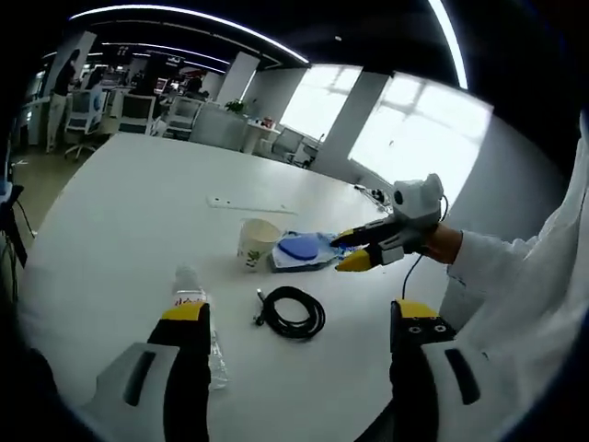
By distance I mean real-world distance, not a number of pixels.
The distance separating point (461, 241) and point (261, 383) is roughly 35.6 cm.
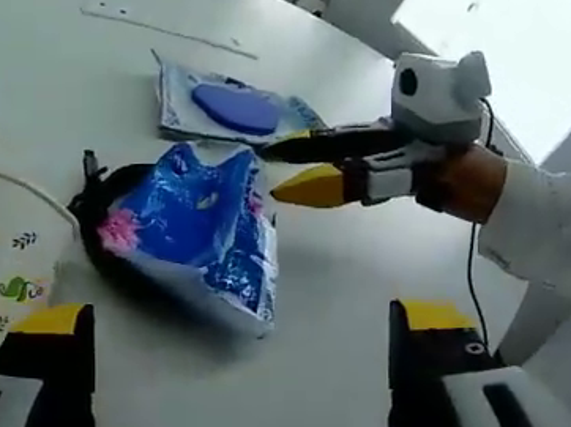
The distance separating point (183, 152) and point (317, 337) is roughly 17.7 cm.
